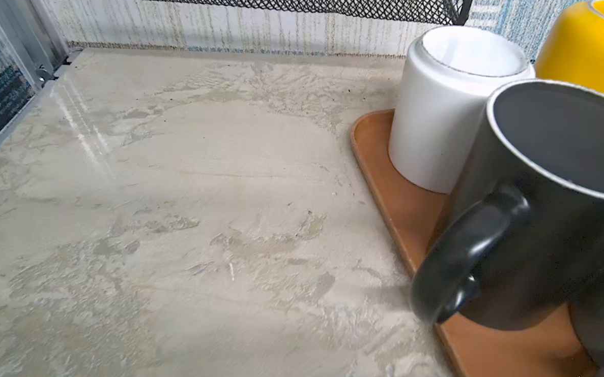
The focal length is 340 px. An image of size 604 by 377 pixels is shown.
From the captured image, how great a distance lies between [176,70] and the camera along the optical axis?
373mm

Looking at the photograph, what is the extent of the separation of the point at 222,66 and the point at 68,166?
170mm

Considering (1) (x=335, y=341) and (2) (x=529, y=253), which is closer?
(2) (x=529, y=253)

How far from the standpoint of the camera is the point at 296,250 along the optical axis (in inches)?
8.53

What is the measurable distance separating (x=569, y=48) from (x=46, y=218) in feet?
1.193

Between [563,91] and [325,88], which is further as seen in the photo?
[325,88]

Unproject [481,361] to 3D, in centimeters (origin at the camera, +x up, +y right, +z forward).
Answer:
(-8.5, 9.4, 16.2)

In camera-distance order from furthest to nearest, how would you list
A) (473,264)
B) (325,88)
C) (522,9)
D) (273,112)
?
1. (522,9)
2. (325,88)
3. (273,112)
4. (473,264)

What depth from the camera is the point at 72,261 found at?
218 millimetres

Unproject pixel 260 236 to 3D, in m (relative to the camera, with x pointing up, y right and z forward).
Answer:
(-0.030, -0.026, 0.225)

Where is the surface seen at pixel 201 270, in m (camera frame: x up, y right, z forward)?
(-0.046, -0.058, 0.210)

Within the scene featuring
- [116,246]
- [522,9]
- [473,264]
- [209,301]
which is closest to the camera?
[473,264]

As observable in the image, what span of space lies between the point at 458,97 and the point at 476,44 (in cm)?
6.3

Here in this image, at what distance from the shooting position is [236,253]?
0.217 metres

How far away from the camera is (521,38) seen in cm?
40.5

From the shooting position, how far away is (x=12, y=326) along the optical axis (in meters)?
0.192

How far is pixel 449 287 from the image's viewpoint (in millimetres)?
126

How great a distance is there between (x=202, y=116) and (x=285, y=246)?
0.154 m

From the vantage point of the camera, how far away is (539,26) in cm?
39.6

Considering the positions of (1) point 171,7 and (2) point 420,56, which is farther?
(1) point 171,7

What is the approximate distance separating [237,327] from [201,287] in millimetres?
33

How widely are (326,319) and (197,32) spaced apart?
1.155 feet

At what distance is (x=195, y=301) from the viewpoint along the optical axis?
196 millimetres
